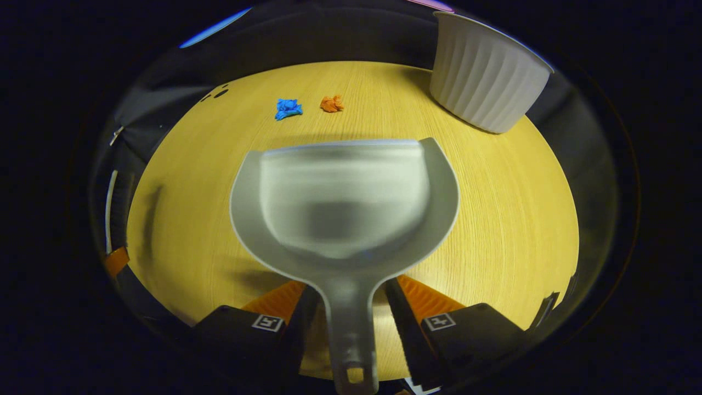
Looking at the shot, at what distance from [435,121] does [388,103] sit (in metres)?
0.081

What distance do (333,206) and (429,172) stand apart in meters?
0.107

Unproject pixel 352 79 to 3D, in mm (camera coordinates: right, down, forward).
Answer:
(2, -283, 277)

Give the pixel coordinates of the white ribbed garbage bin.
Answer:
(484, 82)

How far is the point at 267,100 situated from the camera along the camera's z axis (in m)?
0.258

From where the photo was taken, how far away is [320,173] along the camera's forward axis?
18.2 centimetres

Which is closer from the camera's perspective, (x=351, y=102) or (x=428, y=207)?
(x=428, y=207)

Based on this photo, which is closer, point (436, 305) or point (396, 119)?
point (436, 305)

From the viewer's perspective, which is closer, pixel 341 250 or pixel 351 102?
pixel 341 250

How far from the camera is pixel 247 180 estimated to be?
6.22 inches

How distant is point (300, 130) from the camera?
215mm

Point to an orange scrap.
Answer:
(332, 104)

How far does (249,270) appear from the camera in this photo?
147 millimetres

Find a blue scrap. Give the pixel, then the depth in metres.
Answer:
(288, 107), 0.214 metres

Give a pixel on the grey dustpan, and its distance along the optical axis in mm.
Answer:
[342,202], 170 mm

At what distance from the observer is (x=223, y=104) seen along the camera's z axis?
274mm

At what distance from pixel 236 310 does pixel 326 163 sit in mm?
172

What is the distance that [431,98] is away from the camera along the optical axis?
0.251m

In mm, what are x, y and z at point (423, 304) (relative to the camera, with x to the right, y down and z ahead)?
(46, 75, 89)

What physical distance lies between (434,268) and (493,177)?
6.51 inches

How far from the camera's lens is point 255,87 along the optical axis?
11.48 inches
